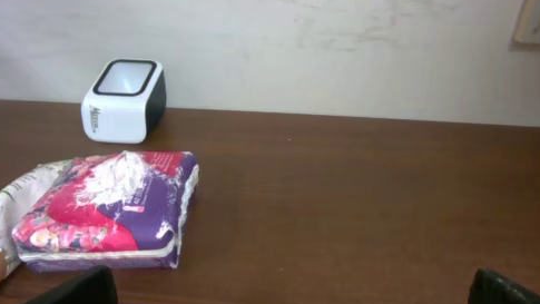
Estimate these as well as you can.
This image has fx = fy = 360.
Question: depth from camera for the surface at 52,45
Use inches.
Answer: 24.3 inches

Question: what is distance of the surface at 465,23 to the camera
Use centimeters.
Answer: 54.5 centimeters

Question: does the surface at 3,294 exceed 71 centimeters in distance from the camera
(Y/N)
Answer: N

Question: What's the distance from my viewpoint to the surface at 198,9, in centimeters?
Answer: 57.2 centimeters

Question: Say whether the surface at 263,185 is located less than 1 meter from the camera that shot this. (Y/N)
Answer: Y

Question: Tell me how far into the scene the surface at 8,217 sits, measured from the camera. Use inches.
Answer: 12.2 inches

